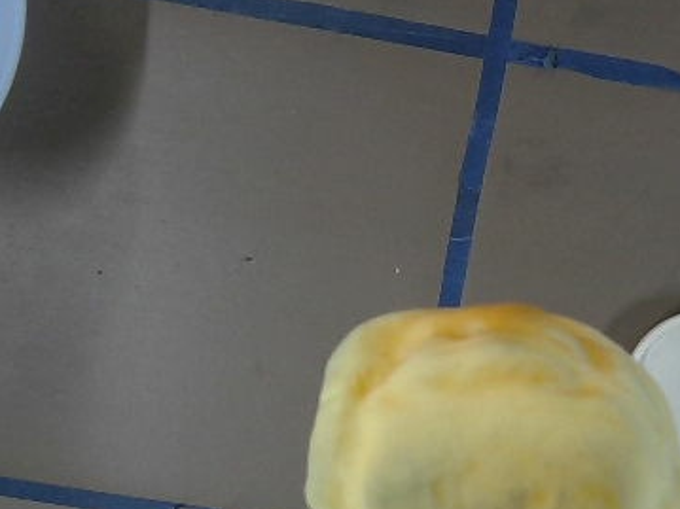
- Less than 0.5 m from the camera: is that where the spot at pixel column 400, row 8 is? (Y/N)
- Y
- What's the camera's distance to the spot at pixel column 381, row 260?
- 39.6 cm
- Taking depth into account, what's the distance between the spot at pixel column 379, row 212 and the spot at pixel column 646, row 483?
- 27.5 cm
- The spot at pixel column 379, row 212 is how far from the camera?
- 39.3 cm
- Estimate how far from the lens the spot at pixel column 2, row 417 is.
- 42.2 cm
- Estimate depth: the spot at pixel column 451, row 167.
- 38.7 cm
